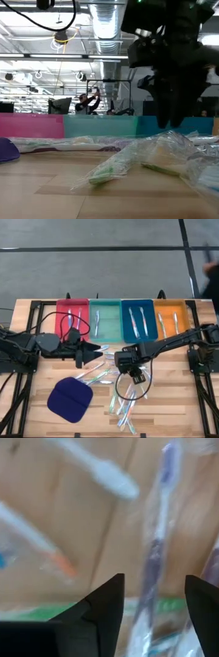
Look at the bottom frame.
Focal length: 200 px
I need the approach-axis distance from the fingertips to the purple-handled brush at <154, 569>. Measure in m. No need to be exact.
about 0.03 m
